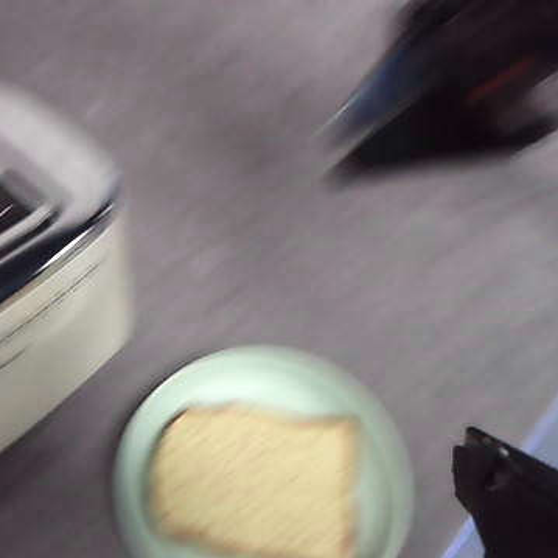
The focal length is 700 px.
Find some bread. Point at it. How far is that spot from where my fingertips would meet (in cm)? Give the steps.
Where the fingertips would meet: pixel (222, 454), depth ≈ 13.3 cm
Bread: pixel (292, 477), depth ≈ 50.9 cm
Ahead = object depth − fingertip depth = 50.9 − 13.3 = 37.6 cm
Right of the fingertips ≈ 5.0 cm
Down from the fingertips ≈ 9.3 cm
Straight-line distance = √(ahead² + right² + down²) = √(37.6² + 5.0² + 9.3²) = 39.1 cm
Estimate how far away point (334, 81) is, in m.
0.774
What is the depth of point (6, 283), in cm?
38.2
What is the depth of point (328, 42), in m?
0.811
